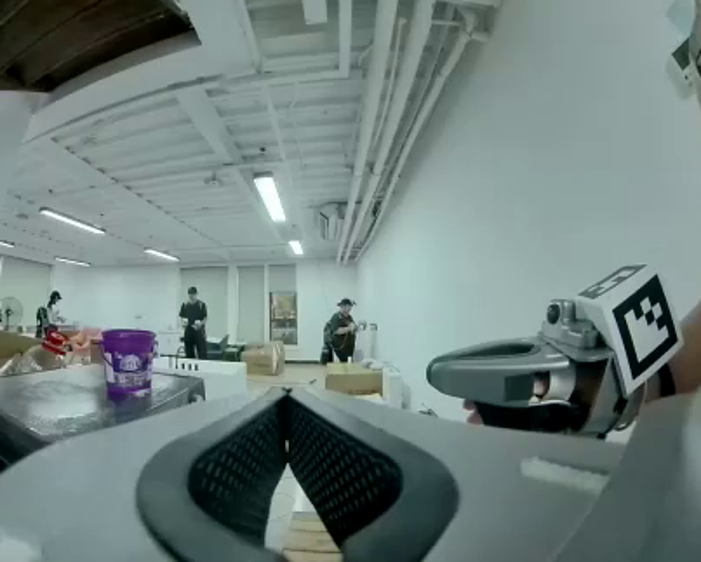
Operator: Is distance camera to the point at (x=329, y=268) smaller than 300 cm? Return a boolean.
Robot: false
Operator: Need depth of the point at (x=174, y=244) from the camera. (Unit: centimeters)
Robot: 429.1 cm
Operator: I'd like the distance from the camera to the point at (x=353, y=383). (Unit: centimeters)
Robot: 297.4 cm
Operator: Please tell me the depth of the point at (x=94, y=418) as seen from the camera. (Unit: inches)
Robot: 13.7 in
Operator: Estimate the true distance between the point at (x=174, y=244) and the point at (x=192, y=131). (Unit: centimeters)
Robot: 330.6 cm
